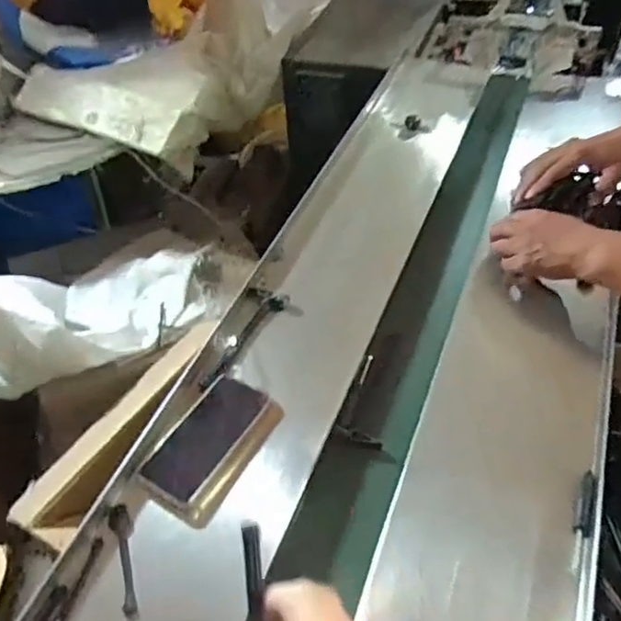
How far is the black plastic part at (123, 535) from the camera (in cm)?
59.8
